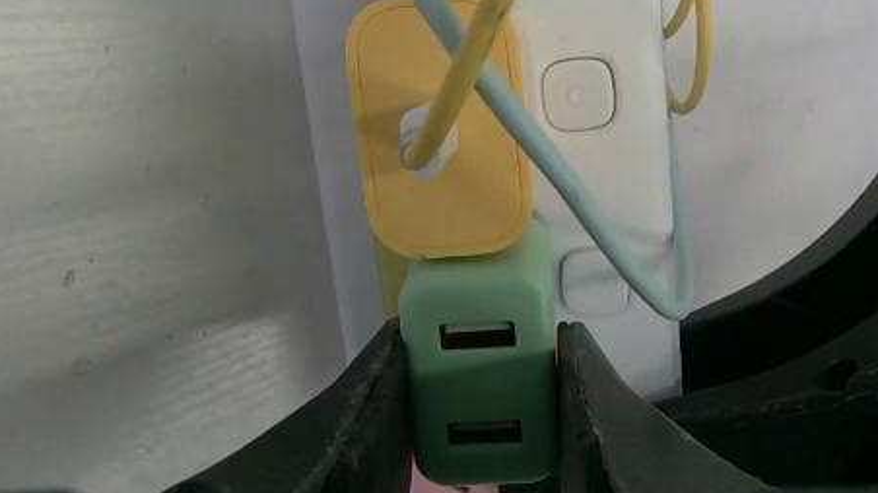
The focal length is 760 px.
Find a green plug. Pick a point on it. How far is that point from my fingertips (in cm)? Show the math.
Where the fingertips would meet: at (493, 333), depth: about 14.8 cm
Green plug: at (478, 365), depth: about 12.7 cm
Ahead = object depth - fingertip depth = 12.7 - 14.8 = -2.1 cm
Right of the fingertips: about -0.1 cm
Down from the fingertips: about 0.2 cm
Straight-line distance = sqrt(ahead^2 + right^2 + down^2) = sqrt((-2.1)^2 + (-0.1)^2 + 0.2^2) = 2.1 cm
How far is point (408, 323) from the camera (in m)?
0.126
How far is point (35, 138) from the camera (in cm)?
14.7
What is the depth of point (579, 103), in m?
0.159
